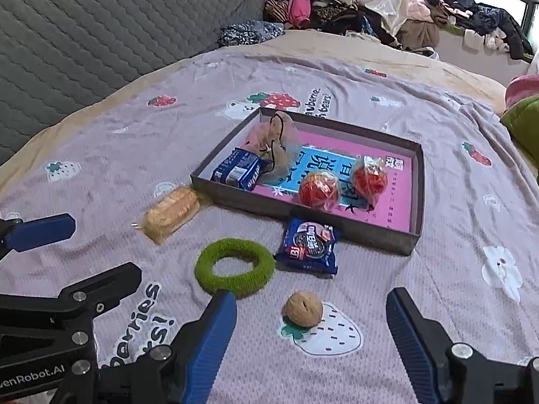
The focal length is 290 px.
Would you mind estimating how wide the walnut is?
3.5 cm.
